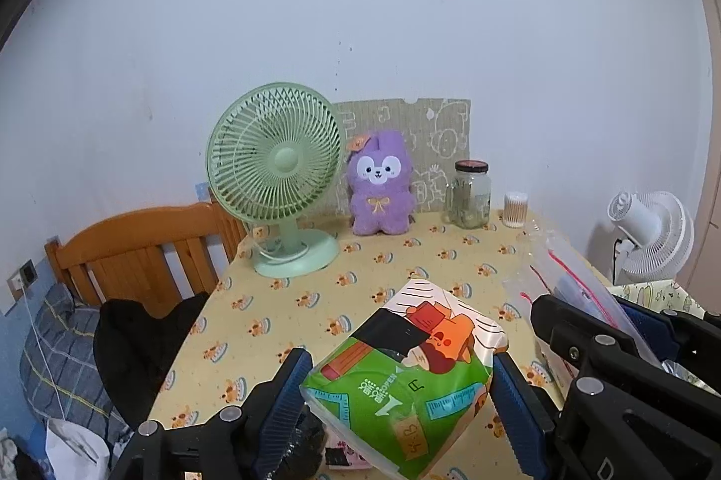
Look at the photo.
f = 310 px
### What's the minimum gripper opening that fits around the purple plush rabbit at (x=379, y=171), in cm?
12.6 centimeters

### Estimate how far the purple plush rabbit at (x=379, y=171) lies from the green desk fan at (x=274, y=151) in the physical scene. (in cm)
27.0 centimeters

